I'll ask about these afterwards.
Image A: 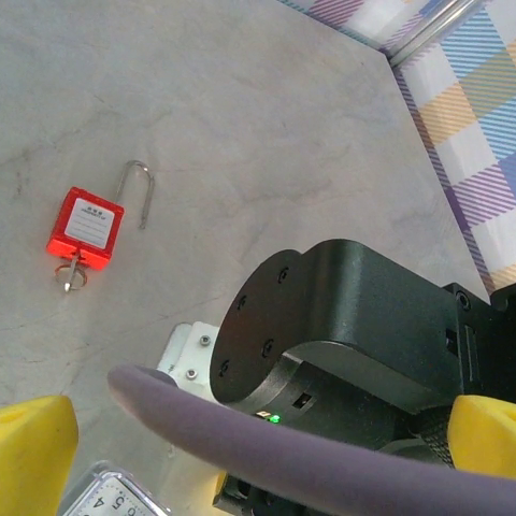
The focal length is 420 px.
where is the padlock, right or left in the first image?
left
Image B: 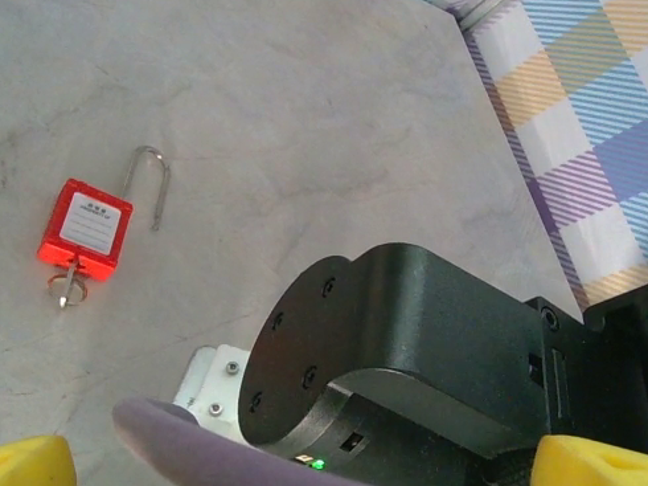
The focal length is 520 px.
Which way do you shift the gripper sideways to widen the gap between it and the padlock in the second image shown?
right
